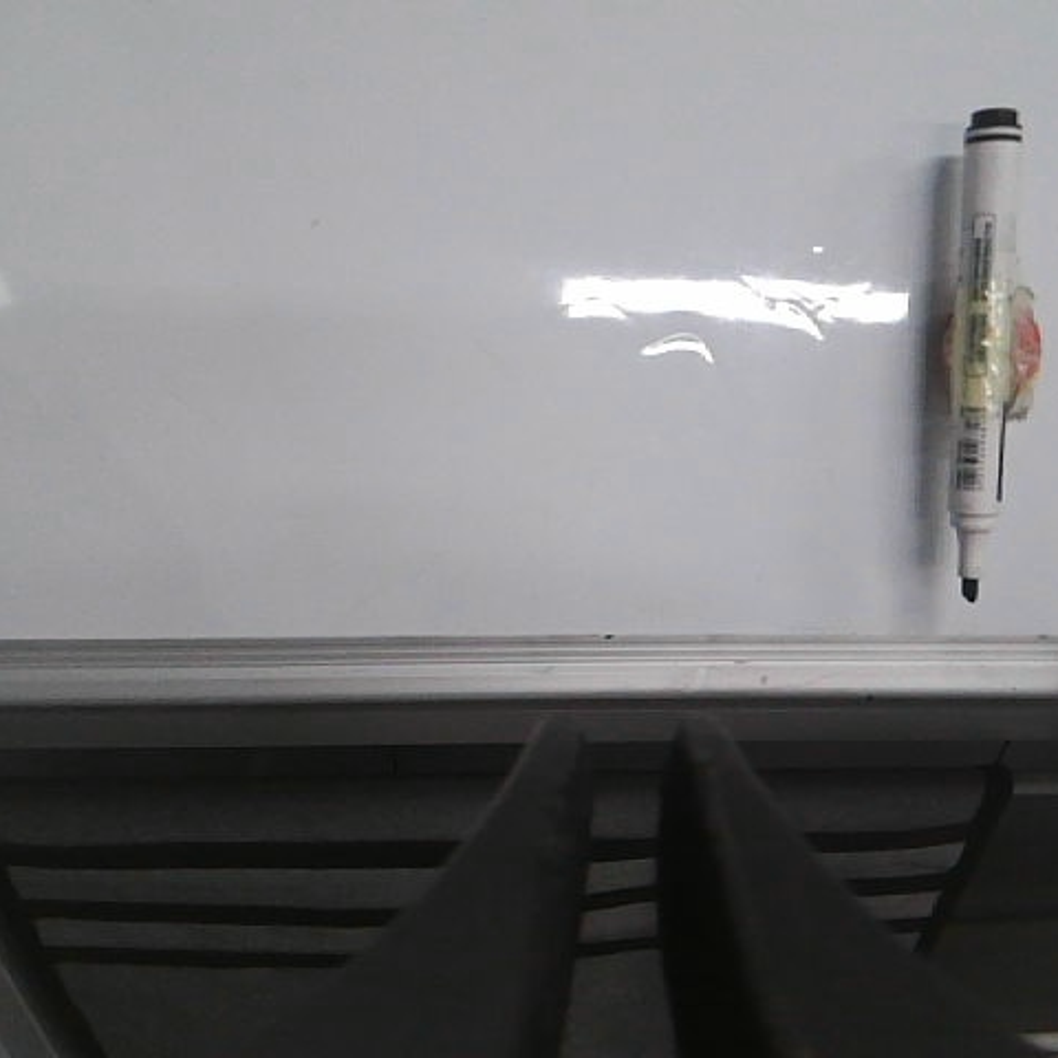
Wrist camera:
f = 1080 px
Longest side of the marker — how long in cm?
13.9 cm
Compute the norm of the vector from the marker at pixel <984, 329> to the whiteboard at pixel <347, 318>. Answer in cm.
17.9 cm
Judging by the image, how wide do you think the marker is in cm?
1.6 cm
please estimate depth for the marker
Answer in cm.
30.3 cm
